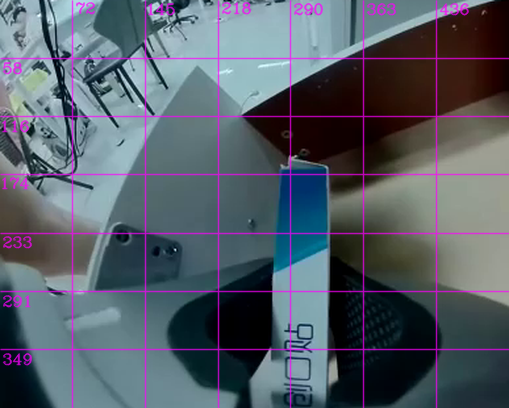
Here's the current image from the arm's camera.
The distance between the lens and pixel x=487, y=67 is 5.4cm.
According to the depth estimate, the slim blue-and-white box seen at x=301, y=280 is 8.2cm from the camera.
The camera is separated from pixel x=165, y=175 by 10.2cm.
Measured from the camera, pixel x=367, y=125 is 13.6cm away.
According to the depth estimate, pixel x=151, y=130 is 10.0cm from the camera.
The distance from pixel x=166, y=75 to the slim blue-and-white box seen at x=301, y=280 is 205.9cm.
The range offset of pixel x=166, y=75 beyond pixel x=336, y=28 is 124.1cm.
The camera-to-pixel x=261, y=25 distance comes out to 163.2cm.
